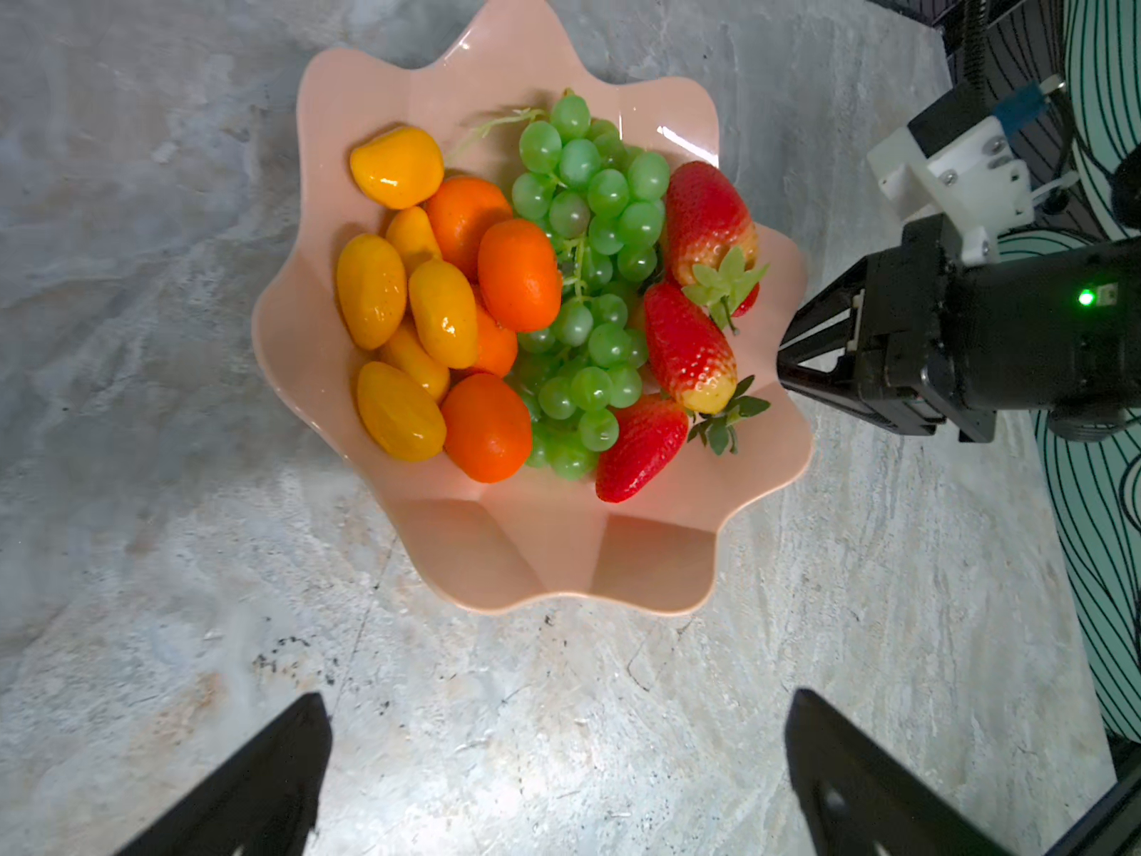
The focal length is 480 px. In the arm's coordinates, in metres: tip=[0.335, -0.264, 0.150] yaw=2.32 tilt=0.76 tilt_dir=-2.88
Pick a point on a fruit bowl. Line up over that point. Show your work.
Fruit bowl: pixel (535, 548)
Going straight down, the gripper lands at: (436, 611)
Error right in the picture ≈ 0.030 m
Error up in the picture ≈ 0.027 m
Picture right, in the arm's axes = (cos(yaw), sin(yaw)) = (cos(2.32), sin(2.32)) = (-0.681, 0.732)
Picture up, in the arm's axes = (-sin(yaw), cos(yaw)) = (-0.732, -0.681)
Move = error right × picture right + error up × picture up = 0.030 × (-0.681, 0.732) + 0.027 × (-0.732, -0.681) = (-0.040, 0.004) m
Target = tip + move = (0.335, -0.264) + (-0.040, 0.004) = (0.295, -0.260) m
Length of the move = √((-0.040)² + 0.004²) = 0.040 m
Lined up to begin with (within 0.02 m)? 0.040 ≥ 0.02, so no
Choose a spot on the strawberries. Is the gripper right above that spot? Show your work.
Strawberries: pixel (690, 349)
Going straight down, the gripper lands at: (436, 611)
Error right in the picture ≈ 0.093 m
Error up in the picture ≈ 0.106 m
Picture right, in the arm's axes = (cos(yaw), sin(yaw)) = (cos(2.32), sin(2.32)) = (-0.681, 0.732)
Picture up, in the arm's axes = (-sin(yaw), cos(yaw)) = (-0.732, -0.681)
Move = error right × picture right + error up × picture up = 0.093 × (-0.681, 0.732) + 0.106 × (-0.732, -0.681) = (-0.141, -0.004) m
Target = tip + move = (0.335, -0.264) + (-0.141, -0.004) = (0.194, -0.268) m
Length of the move = √((-0.141)² + (-0.004)²) = 0.141 m
Lined up (within 0.02 m)? 0.141 ≥ 0.02, so no
